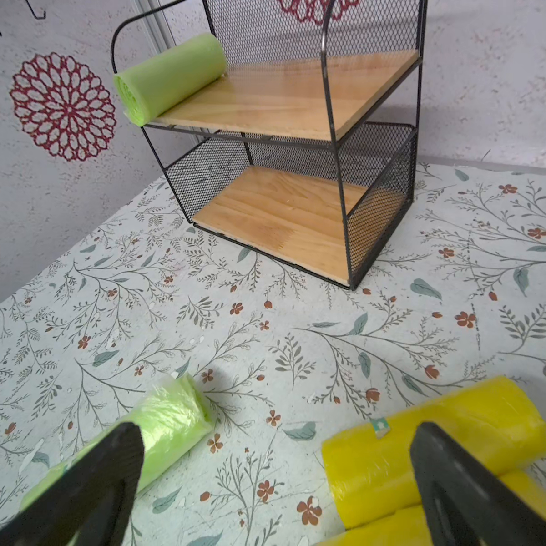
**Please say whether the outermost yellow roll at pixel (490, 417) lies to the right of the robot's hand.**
Yep

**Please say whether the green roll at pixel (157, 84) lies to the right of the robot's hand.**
Nope

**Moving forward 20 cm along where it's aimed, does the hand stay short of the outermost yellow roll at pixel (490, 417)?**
Nope

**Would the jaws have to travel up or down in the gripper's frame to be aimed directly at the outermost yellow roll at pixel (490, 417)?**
Down.

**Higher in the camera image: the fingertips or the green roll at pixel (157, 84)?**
The green roll at pixel (157, 84).

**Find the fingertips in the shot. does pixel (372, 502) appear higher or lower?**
Lower.

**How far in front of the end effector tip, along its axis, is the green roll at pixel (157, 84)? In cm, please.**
Roughly 33.6 cm.

